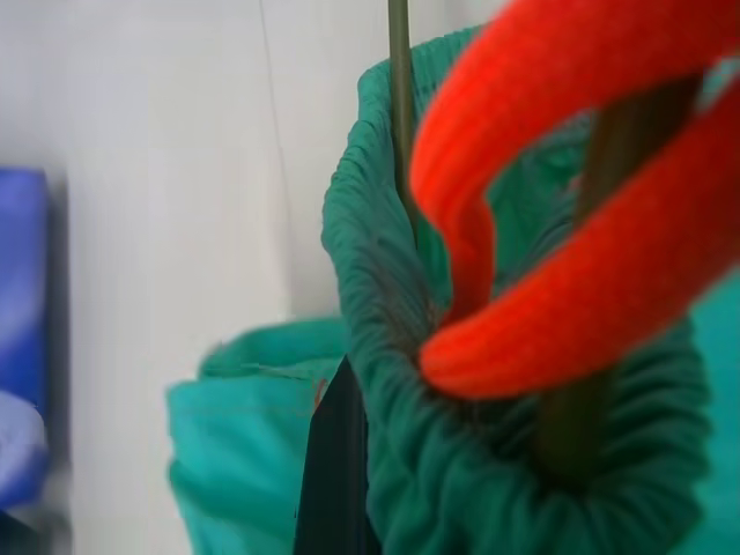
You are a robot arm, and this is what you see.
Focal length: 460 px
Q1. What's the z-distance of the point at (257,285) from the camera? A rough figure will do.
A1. 245mm

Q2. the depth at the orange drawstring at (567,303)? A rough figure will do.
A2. 47mm

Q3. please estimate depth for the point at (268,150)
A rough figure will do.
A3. 247mm

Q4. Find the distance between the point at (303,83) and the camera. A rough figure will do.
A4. 236mm

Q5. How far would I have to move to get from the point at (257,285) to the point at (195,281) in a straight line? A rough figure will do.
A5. 53mm

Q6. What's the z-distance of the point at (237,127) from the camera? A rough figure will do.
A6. 262mm

